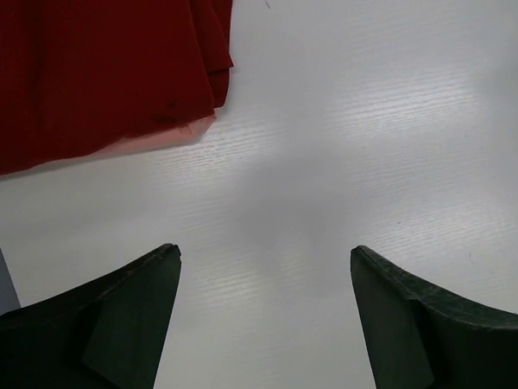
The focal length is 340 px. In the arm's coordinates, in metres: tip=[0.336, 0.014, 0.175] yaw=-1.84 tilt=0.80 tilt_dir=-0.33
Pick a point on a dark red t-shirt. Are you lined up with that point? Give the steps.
Dark red t-shirt: at (104, 70)
Spot straight below the gripper: (262, 214)
Offset right in the picture ≈ -0.107 m
Offset up in the picture ≈ 0.107 m
Picture right, in the arm's axes = (cos(yaw), sin(yaw)) = (cos(-1.84), sin(-1.84)) = (-0.266, -0.964)
Picture up, in the arm's axes = (-sin(yaw), cos(yaw)) = (0.964, -0.266)
Move = offset right × picture right + offset up × picture up = -0.107 × (-0.266, -0.964) + 0.107 × (0.964, -0.266) = (0.132, 0.075) m
Goal = tip + move = (0.336, 0.014) + (0.132, 0.075) = (0.468, 0.089) m
Distance to move = √(0.132² + 0.075²) = 0.152 m
Lined up (within 0.02 m)? 0.152 ≥ 0.02, so no
